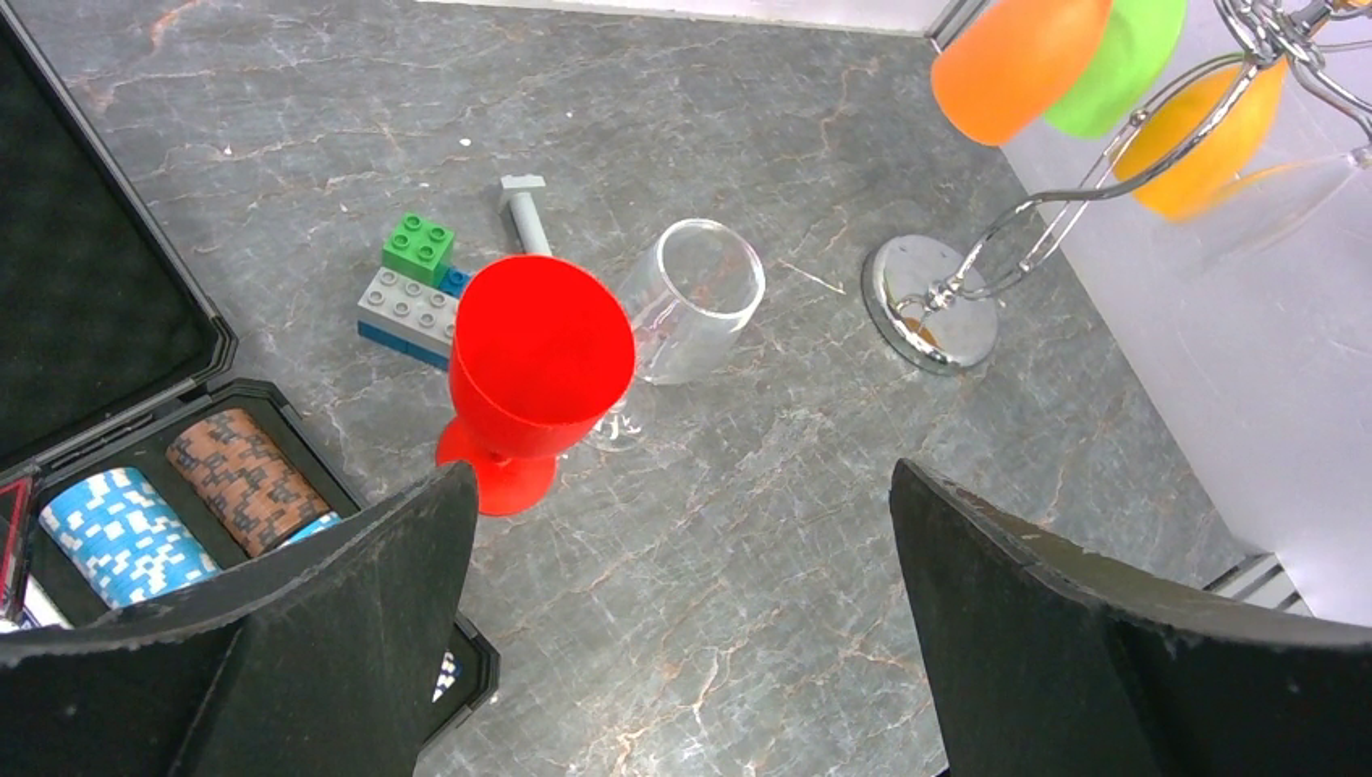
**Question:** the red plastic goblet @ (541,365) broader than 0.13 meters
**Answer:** No

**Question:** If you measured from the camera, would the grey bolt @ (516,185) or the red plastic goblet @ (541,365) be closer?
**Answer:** red plastic goblet

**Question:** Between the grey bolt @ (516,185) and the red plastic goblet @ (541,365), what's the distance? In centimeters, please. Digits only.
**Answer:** 19.4

